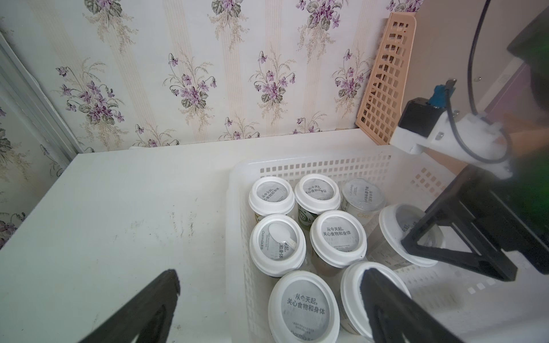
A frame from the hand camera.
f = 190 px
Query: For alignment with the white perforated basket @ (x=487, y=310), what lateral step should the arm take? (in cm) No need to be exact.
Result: right 28
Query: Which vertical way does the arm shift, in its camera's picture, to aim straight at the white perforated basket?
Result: down
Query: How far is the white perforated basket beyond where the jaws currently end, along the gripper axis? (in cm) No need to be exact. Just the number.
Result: 8
